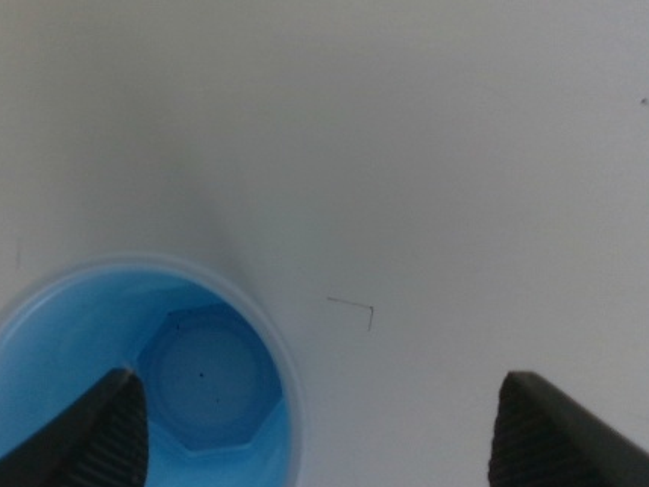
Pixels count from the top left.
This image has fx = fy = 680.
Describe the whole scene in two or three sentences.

The camera looks down at a pale, mostly bare surface with a few small dark marks on it. A round blue container, open at the top and with a hexagonal shape at its bottom, sits at the lower left and is partly cut off by the frame. Two dark, blurry gripper fingers poke in from the bottom edge, one of them overlapping the container.

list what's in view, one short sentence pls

A blue round container, a pale flat surface with a few dark marks, and two dark gripper fingers.

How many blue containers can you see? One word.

One

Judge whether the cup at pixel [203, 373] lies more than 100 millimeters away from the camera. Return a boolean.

True

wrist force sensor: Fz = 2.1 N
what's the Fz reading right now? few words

2.1 N

